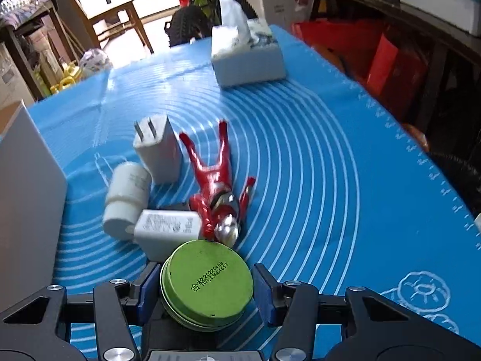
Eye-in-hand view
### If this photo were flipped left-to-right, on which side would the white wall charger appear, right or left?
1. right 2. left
1. right

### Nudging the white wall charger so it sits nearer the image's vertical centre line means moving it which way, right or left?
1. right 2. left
1. right

